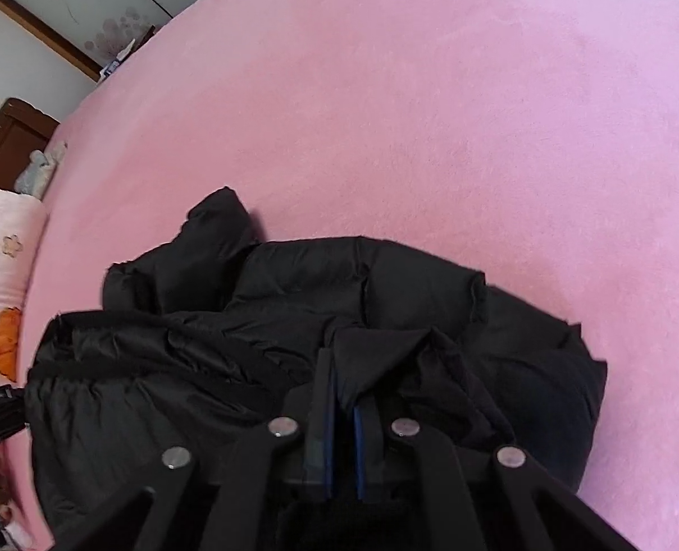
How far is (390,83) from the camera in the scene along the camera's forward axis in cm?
26.1

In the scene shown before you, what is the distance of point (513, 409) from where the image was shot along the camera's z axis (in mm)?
114

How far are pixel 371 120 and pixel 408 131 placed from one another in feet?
0.120

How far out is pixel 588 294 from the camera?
14.7 cm

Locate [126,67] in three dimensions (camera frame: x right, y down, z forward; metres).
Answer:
(-0.781, -0.755, 0.911)

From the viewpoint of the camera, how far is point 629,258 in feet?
0.455

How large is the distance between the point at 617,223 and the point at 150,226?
1.472 ft

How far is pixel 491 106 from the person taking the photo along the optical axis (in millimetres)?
208

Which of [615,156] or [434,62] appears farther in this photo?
[434,62]

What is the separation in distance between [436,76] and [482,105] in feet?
0.178

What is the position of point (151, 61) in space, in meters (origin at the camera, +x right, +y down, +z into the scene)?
(-0.540, -0.610, 0.740)

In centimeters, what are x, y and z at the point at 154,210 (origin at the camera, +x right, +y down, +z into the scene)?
(-23.1, -8.0, 38.2)

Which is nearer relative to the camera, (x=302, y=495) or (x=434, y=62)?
(x=302, y=495)

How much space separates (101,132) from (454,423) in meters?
1.019

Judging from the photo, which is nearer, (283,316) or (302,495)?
(302,495)

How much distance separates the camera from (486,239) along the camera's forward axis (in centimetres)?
18.5

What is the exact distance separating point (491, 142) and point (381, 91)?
0.113 m

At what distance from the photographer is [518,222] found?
0.583 feet

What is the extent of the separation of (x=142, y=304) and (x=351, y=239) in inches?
7.71

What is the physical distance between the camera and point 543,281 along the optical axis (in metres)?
0.162

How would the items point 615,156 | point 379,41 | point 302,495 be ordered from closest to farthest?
point 302,495 → point 615,156 → point 379,41

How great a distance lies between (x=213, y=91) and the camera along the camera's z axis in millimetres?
423

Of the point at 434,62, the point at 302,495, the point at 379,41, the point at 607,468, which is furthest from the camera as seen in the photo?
the point at 379,41
